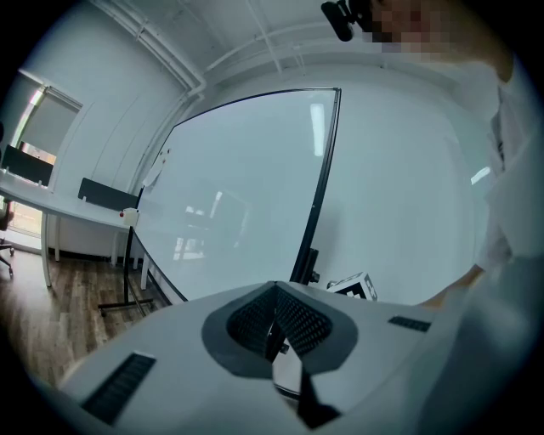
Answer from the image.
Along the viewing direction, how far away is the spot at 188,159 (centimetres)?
50.7cm
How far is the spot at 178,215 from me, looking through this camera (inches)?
17.4in
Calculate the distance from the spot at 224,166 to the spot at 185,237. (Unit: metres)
0.288m
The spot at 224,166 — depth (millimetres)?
404mm
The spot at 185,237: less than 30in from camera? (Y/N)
Y
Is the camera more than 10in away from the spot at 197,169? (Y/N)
Y
